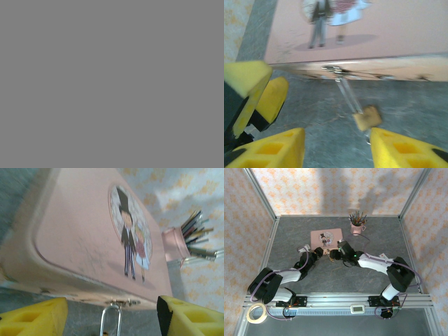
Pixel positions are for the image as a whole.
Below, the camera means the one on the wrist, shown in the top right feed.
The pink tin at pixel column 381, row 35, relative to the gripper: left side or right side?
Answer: right
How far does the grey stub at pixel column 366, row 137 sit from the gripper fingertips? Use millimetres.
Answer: 109
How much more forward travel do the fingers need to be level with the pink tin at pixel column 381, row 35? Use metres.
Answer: 0.051
